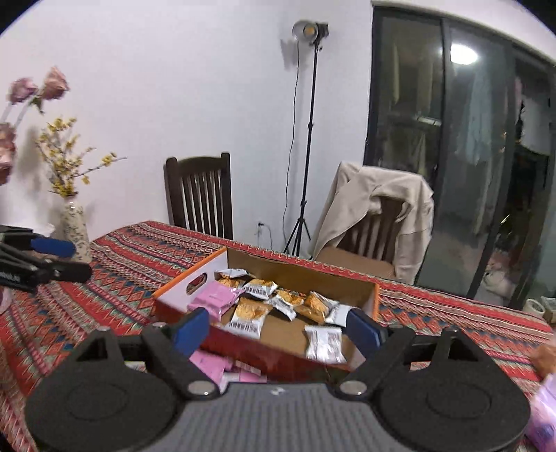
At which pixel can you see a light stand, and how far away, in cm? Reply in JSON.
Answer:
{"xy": [309, 139], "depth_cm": 162.5}

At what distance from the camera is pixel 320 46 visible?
137.1 cm

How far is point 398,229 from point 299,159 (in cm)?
90.8

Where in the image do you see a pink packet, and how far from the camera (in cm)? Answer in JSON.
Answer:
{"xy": [214, 299], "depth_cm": 43.6}

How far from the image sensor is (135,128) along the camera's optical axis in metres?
0.707

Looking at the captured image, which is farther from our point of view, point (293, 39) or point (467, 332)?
point (293, 39)

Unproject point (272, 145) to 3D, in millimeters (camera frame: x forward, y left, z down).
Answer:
(1548, 37, -674)

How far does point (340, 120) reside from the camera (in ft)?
5.236

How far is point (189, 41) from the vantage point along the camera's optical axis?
754 mm

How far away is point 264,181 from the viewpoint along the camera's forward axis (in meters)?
1.573

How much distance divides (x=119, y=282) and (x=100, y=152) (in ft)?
1.459

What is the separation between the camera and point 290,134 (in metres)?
1.668

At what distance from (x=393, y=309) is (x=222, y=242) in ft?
1.599

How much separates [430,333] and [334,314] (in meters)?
0.198

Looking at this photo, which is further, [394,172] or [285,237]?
[285,237]

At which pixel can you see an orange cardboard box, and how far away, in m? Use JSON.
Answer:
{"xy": [167, 306], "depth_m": 0.350}

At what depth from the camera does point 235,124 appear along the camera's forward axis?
3.908 feet

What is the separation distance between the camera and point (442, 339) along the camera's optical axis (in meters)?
0.075

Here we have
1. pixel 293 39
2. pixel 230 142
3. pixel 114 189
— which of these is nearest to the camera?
pixel 114 189

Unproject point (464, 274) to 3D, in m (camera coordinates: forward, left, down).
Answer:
(1.784, -1.590, 0.202)
